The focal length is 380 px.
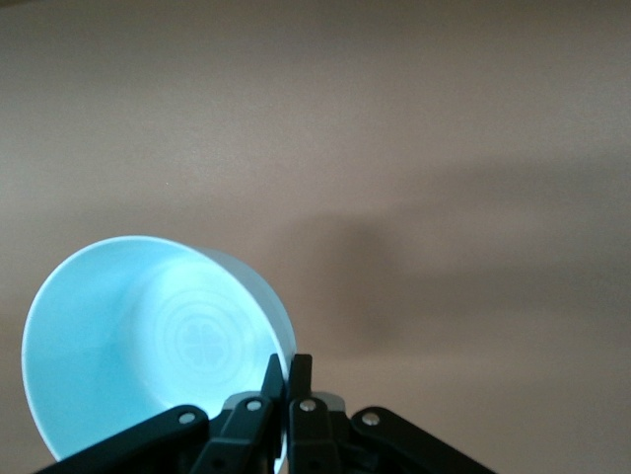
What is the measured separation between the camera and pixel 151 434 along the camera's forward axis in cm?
10.1

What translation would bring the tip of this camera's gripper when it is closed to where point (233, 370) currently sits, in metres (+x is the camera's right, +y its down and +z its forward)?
(-0.031, 0.006, 0.025)

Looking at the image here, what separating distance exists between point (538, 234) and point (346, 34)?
204 mm

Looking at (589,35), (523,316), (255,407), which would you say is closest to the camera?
(255,407)

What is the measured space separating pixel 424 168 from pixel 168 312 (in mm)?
203

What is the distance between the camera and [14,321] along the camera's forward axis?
0.38 meters

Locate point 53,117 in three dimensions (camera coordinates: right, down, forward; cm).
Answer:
(-23.2, -10.6, 33.1)

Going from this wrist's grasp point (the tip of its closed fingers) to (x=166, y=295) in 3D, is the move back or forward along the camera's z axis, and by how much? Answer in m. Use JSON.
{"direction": "forward", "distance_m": 0.023}

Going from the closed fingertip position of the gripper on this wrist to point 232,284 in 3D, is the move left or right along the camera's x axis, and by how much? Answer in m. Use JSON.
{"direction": "left", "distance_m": 0.030}

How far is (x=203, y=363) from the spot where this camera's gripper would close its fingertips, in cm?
5.3

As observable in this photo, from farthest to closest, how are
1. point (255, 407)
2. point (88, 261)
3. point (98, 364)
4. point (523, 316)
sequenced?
point (523, 316) → point (98, 364) → point (88, 261) → point (255, 407)

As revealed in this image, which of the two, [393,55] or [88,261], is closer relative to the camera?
[88,261]

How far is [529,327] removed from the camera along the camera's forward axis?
0.29m

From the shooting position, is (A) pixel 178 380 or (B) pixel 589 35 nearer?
(A) pixel 178 380

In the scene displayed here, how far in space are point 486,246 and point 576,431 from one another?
167 millimetres

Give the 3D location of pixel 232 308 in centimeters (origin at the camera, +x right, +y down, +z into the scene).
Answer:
(-4.1, 3.4, 18.4)

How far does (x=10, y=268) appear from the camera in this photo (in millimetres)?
371

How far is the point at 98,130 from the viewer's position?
1.070ft

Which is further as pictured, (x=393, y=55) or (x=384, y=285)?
(x=384, y=285)

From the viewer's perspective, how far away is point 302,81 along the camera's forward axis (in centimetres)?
29.0

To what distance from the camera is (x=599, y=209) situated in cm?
27.0

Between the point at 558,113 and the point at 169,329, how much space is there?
285mm

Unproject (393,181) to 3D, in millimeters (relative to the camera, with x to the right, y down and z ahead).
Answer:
(58, -44, 291)

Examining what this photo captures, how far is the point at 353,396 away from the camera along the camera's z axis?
33.0 centimetres

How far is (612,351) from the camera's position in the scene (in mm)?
286

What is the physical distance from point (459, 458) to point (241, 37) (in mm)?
303

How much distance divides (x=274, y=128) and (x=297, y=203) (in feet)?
0.20
